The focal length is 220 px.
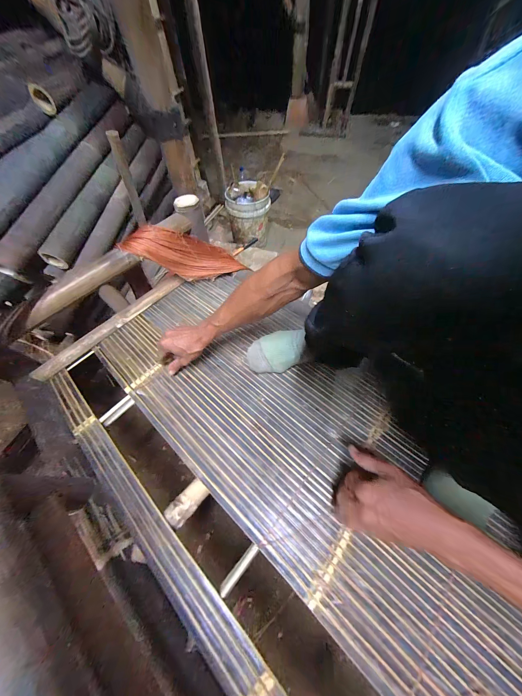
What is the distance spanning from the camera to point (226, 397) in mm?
521

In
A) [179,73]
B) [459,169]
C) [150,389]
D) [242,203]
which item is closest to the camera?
[459,169]

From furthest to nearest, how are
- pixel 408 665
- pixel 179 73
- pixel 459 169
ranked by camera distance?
pixel 179 73
pixel 408 665
pixel 459 169

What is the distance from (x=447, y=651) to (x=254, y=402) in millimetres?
447

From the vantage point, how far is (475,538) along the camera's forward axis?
0.813 feet

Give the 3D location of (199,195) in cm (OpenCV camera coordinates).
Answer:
(-35.8, -88.3, 128.5)

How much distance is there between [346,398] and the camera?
0.511 meters

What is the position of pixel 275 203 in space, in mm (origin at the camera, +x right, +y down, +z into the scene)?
(133, -1349, 2072)

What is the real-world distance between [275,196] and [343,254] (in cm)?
220.9

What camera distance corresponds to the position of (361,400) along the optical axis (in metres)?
0.508

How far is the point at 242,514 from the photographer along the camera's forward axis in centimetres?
39.7

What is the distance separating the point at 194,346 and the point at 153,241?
1.247 ft

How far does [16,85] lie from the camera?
30.20 inches

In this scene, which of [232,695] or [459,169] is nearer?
[459,169]

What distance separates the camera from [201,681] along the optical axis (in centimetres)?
28.9

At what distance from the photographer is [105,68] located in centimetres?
83.0

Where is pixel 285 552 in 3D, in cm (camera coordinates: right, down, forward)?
(3.9, 33.3, 36.6)

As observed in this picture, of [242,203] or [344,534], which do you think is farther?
[242,203]

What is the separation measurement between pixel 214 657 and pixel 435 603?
0.328m

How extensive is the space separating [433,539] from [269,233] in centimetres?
183.4

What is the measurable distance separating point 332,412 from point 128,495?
436 millimetres

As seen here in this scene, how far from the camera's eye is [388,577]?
35.0cm
